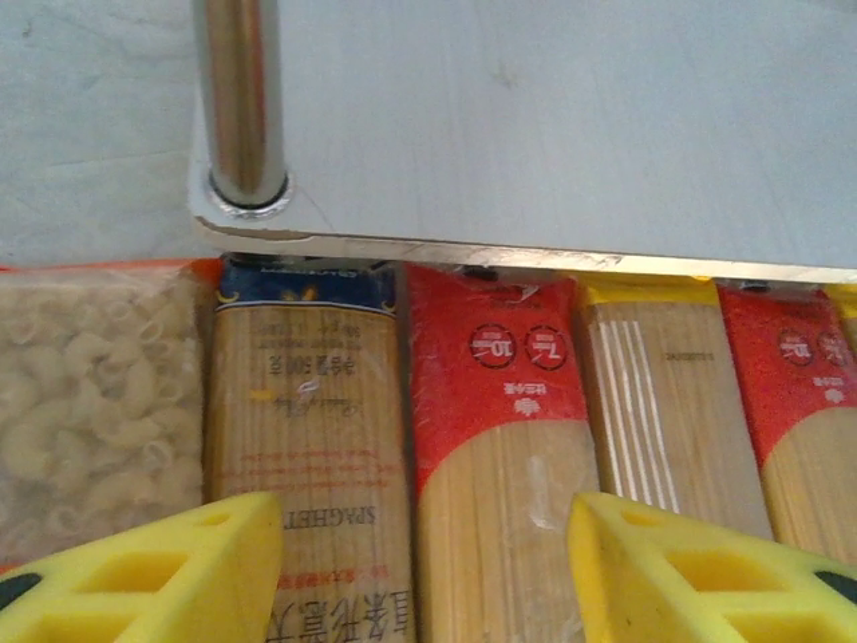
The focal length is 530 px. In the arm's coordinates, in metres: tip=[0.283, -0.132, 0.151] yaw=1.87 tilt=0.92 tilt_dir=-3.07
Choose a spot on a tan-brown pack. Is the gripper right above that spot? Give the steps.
Tan-brown pack: pixel (301, 430)
Where the gripper would land: (339, 545)
Offset right in the picture ≈ -0.017 m
Offset up in the picture ≈ 0.041 m
Picture right, in the arm's axes = (cos(yaw), sin(yaw)) = (cos(1.87), sin(1.87)) = (-0.295, 0.956)
Picture up, in the arm's axes = (-sin(yaw), cos(yaw)) = (-0.956, -0.295)
Move = offset right × picture right + offset up × picture up = -0.017 × (-0.295, 0.956) + 0.041 × (-0.956, -0.295) = (-0.034, -0.028) m
Target = tip + move = (0.283, -0.132) + (-0.034, -0.028) = (0.249, -0.160) m
Distance to move = √((-0.034)² + (-0.028)²) = 0.044 m
Lined up (within 0.02 m)? 0.044 ≥ 0.02, so no
